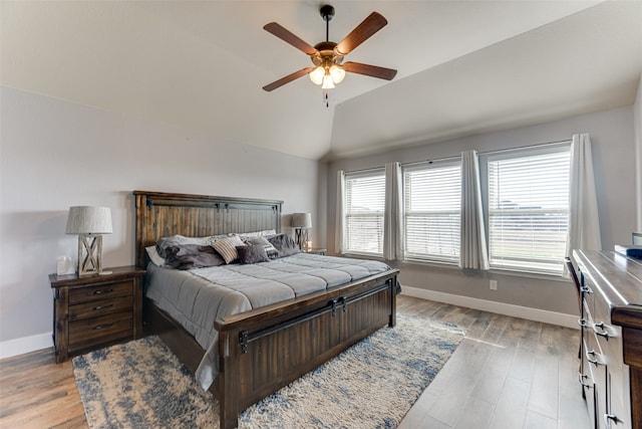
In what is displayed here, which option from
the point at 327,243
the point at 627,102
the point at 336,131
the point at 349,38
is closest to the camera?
the point at 349,38

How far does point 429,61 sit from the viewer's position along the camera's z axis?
294 centimetres

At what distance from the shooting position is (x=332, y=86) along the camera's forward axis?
214cm

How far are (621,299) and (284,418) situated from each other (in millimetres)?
1773

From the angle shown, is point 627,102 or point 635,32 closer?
point 635,32

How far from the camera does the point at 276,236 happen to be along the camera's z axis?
3.99m

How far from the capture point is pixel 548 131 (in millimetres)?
3314

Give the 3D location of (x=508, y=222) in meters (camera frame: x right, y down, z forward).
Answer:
(2.51, 0.11, 3.60)

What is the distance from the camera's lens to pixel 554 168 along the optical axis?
3.28m

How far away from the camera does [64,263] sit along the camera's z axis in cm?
261

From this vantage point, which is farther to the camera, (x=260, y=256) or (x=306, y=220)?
(x=306, y=220)

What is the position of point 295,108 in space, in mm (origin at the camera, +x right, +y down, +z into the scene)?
(-381, -1585, 3998)

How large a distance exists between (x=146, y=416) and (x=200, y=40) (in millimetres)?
3147

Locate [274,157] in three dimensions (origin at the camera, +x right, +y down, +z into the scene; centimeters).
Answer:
(-83, -101, 476)

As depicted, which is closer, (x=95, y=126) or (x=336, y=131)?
(x=95, y=126)

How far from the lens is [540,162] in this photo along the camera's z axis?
338 cm

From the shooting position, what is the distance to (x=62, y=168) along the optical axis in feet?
9.04

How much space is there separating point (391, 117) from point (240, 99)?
219 cm

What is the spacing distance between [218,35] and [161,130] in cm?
148

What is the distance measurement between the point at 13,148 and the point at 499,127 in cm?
539

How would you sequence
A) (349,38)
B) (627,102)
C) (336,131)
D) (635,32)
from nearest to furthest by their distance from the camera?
(349,38) < (635,32) < (627,102) < (336,131)

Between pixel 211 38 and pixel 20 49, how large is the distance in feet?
5.19

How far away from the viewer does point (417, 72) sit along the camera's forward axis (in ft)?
10.5
